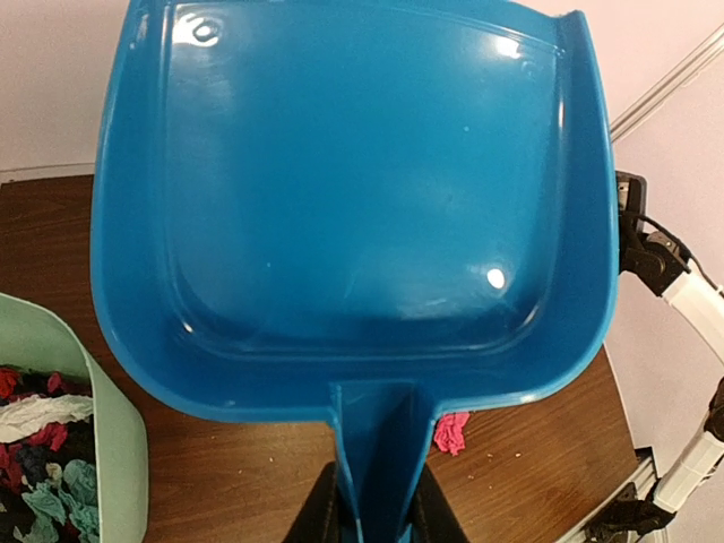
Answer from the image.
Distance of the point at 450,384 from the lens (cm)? 7.8 cm
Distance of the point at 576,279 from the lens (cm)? 8.8 cm
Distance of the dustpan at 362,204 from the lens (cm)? 8.9 cm
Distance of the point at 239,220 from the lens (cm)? 8.5 cm
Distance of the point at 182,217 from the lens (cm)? 8.2 cm
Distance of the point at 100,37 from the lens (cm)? 29.5 cm
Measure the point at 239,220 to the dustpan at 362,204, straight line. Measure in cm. 2.9 cm
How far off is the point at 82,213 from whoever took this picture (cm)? 41.2 cm
